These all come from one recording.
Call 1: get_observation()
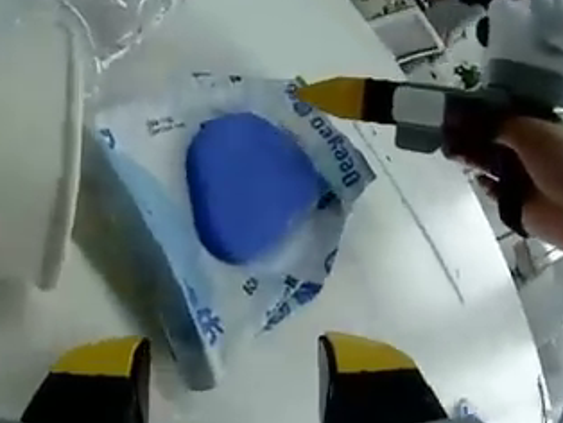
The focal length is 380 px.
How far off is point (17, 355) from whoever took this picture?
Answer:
~87 mm
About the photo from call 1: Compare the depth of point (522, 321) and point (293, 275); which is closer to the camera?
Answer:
point (293, 275)
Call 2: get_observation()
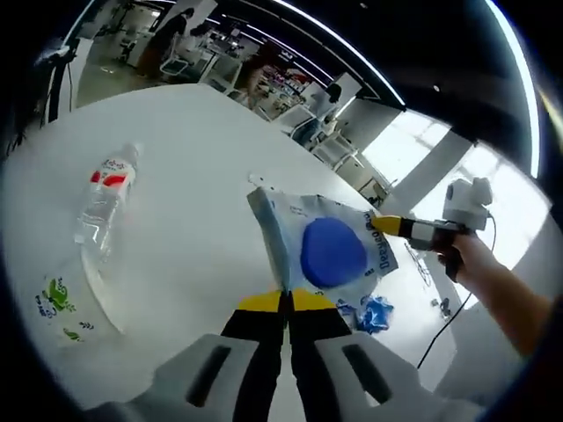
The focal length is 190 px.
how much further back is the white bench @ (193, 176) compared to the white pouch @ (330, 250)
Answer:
~120 mm
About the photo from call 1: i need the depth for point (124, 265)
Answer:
~130 mm
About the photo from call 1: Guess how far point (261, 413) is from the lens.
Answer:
~149 mm
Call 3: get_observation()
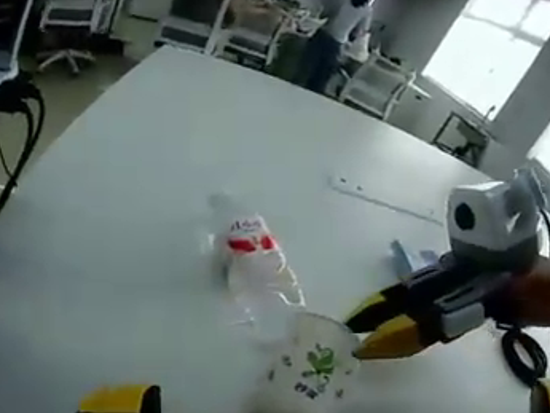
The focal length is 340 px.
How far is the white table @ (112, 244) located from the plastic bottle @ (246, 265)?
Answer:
~141 mm
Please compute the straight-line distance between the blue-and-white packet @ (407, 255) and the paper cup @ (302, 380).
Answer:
~287 mm
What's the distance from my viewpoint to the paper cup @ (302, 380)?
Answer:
~205 mm
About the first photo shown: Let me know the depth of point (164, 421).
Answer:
~115 mm
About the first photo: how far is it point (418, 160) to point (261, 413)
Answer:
~491 mm
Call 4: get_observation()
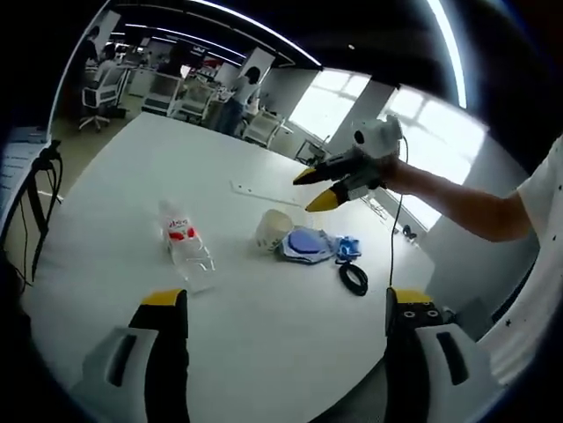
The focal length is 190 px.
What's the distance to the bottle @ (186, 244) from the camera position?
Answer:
~237 mm
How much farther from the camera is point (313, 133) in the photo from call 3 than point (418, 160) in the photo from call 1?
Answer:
193 mm
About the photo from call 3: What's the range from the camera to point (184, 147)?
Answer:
~496 mm
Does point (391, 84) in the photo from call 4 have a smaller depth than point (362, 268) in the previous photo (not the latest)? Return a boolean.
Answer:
false
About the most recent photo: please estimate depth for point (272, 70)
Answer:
~5273 mm
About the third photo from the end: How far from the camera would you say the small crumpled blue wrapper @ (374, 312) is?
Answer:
~322 mm
